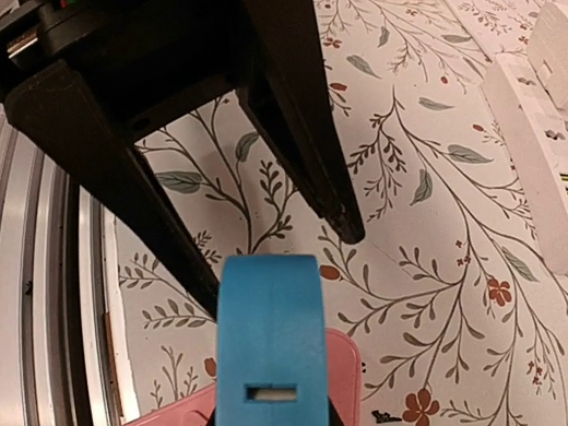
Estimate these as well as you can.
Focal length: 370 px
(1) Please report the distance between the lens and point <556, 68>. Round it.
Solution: 19 centimetres
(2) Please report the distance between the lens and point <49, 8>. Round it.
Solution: 7 centimetres
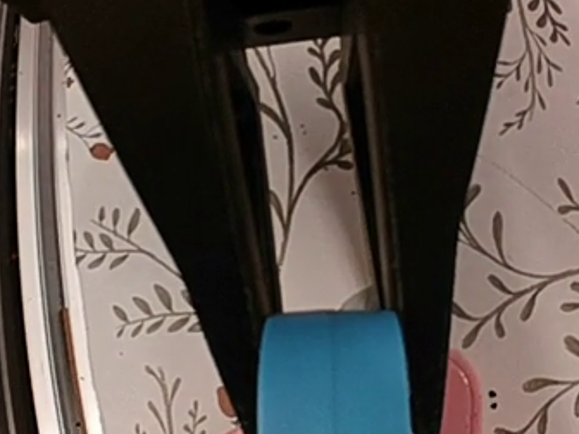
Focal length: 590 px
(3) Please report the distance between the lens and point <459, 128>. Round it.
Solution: 7 centimetres
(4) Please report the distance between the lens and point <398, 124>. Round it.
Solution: 7 centimetres
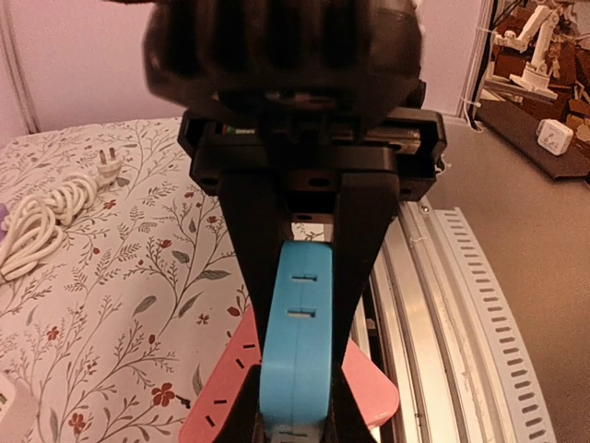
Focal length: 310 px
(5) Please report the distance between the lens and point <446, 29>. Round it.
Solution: 48 centimetres
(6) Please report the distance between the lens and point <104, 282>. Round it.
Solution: 26 centimetres
